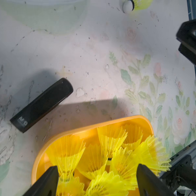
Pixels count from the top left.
The packed shuttlecocks located at (93,157): nearer than 0.2 metres to the end effector's fingertips? Write 1 for yes and 0 for no.
1
